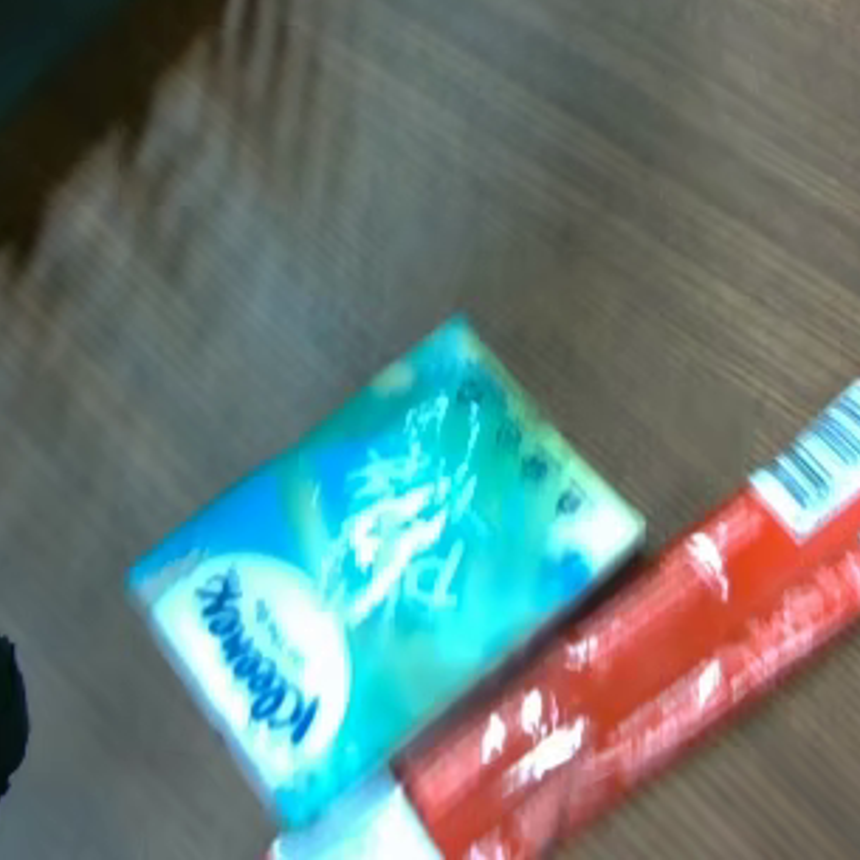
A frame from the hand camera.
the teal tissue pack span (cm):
7.1
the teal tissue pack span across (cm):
4.8
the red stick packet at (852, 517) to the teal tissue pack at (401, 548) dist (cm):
8.2
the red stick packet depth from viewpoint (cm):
16.5
